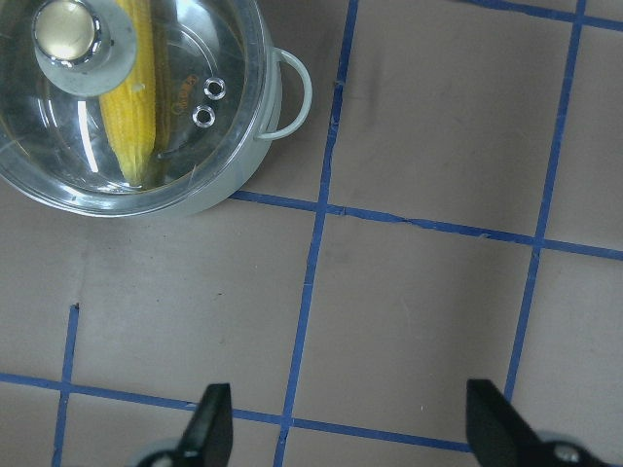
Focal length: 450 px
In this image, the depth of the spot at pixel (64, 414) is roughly 0.491 m.
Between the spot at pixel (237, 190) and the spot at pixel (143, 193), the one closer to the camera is the spot at pixel (143, 193).
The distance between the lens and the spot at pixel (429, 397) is 0.492 m.
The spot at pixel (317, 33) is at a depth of 0.467 m.
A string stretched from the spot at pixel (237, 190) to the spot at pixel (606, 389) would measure 0.455 m.
